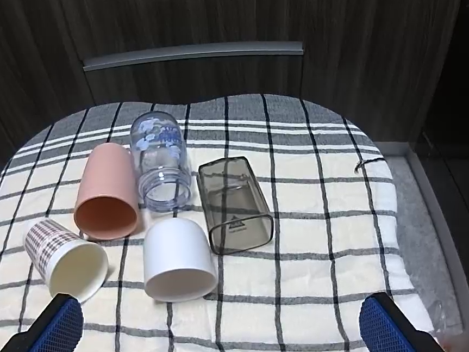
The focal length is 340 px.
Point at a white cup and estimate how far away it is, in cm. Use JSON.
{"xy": [177, 259], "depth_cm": 29.2}
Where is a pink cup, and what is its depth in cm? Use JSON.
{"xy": [105, 212], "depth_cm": 39.2}
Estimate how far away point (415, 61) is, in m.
0.766
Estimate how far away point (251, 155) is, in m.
0.458
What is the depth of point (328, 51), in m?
0.785
